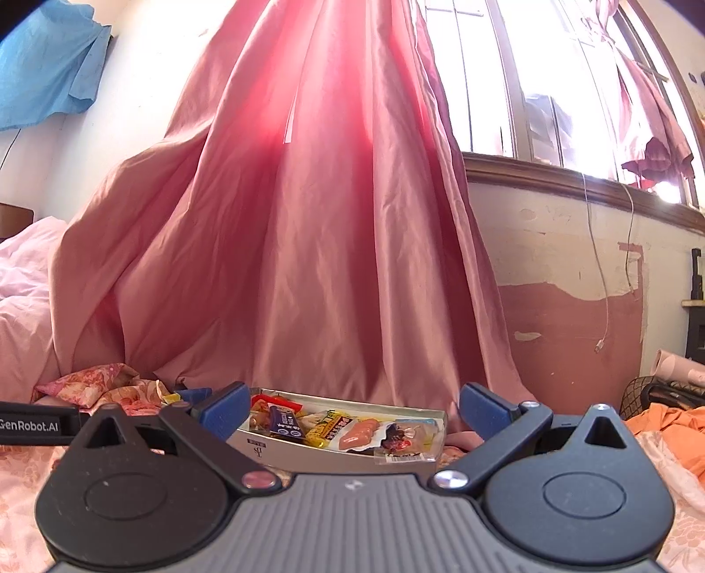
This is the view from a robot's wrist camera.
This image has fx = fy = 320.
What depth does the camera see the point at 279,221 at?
57.7 centimeters
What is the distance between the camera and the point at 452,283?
51.9 centimeters
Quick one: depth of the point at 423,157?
51.6 centimeters
